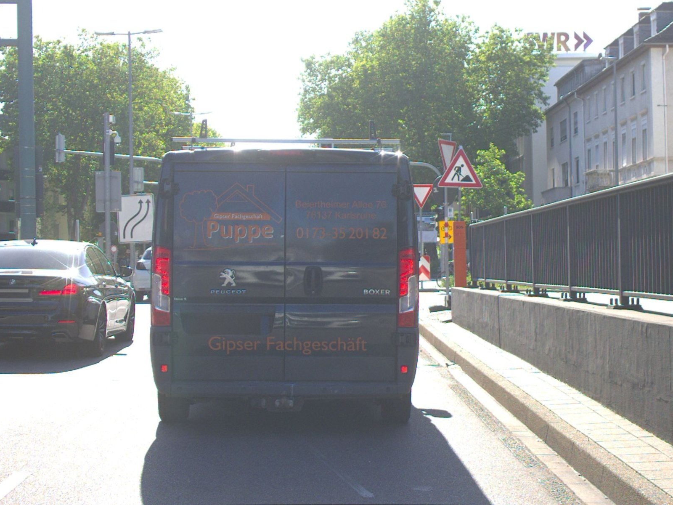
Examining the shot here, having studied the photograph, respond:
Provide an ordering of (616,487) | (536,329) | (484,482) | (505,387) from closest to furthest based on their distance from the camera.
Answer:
(616,487)
(484,482)
(505,387)
(536,329)

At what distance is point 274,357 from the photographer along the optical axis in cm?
1048

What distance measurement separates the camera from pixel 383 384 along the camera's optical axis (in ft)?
34.4

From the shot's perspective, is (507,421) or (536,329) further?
(536,329)

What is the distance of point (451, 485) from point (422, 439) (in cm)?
206

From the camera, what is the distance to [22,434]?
1090 cm

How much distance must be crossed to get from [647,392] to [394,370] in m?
1.81

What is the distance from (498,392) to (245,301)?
4.48 metres

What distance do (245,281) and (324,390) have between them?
3.22 feet

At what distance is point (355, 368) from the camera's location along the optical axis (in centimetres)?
1052

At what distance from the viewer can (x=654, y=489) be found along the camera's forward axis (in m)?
7.83

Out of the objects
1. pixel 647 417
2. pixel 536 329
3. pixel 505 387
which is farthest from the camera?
pixel 536 329

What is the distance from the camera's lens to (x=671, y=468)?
27.8 ft

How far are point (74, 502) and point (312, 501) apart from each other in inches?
53.3

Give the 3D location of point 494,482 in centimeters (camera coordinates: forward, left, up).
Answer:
(899, -99, -142)

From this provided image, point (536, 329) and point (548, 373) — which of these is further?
point (536, 329)

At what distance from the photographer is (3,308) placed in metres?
16.7

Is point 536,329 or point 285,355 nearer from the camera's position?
point 285,355

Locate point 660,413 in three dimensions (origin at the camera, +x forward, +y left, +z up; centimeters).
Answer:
(962, -216, -106)

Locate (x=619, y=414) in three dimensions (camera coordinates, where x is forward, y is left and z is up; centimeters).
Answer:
(1098, -216, -123)

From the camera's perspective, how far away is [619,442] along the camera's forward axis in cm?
957

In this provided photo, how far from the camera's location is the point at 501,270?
2116 centimetres

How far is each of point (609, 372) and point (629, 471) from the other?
2.99 meters
